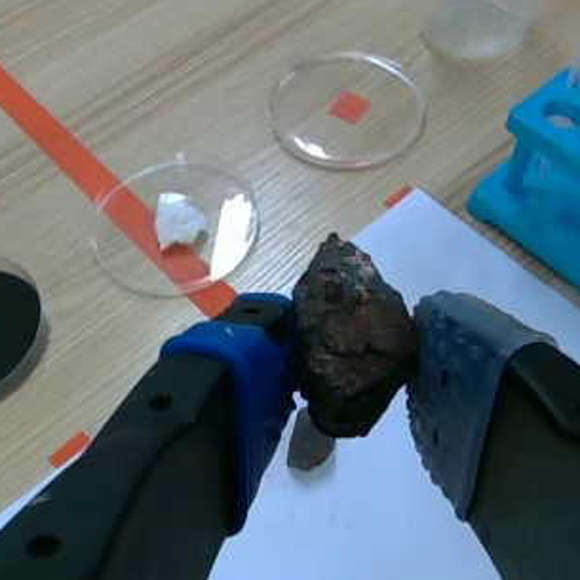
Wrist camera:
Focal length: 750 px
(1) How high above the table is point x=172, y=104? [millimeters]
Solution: 0mm.
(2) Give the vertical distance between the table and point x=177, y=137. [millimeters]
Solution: 0mm.
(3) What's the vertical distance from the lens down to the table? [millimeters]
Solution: 315mm.
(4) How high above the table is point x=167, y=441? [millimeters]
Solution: 228mm.
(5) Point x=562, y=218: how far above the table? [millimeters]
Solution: 24mm.
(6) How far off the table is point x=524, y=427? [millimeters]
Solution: 213mm.
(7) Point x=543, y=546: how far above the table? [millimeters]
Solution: 208mm.
